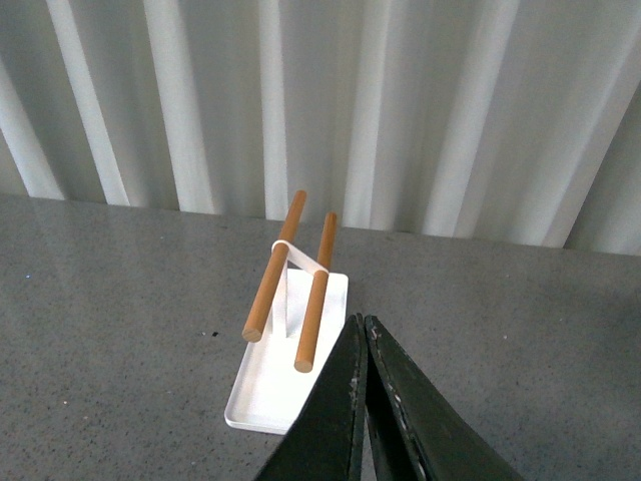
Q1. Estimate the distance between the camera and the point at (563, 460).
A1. The estimated depth of the point at (563, 460) from the camera is 37 cm.

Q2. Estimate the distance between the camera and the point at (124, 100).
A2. The estimated depth of the point at (124, 100) from the camera is 64 cm.

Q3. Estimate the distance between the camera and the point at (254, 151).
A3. The estimated depth of the point at (254, 151) from the camera is 67 cm.

